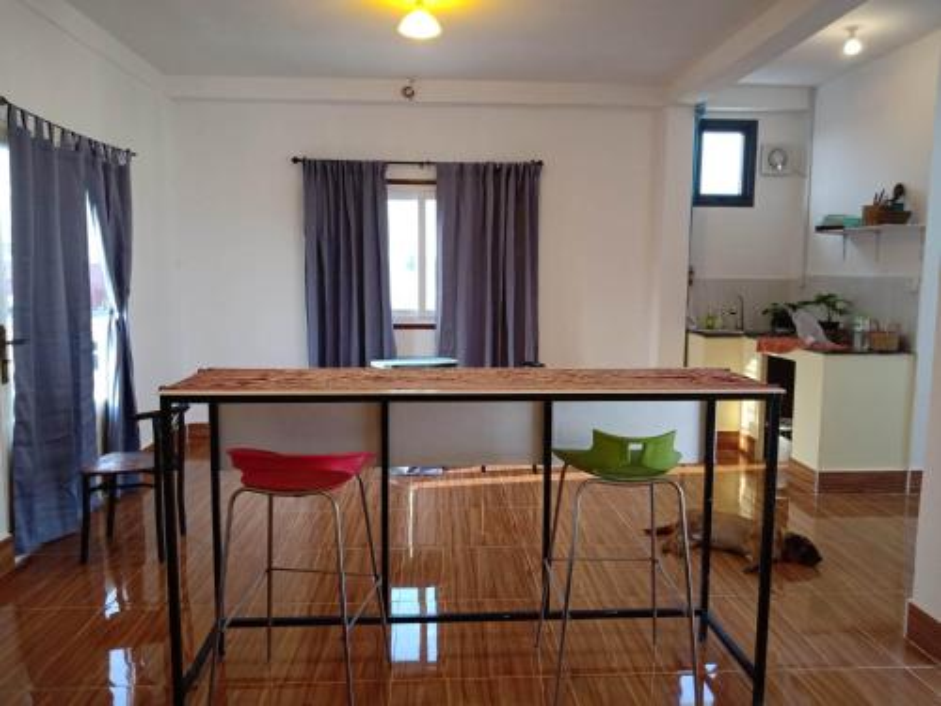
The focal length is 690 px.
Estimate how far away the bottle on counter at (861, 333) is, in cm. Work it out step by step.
Opposite edges: (861, 315), (858, 352)
True span ≈ 24.3 cm
Span in the image = √((861 - 858)² + (352 - 315)²) = 37 px
Distance = focal length · true span / span in the image = 690 · 24.3 / 37 = 453.2 cm
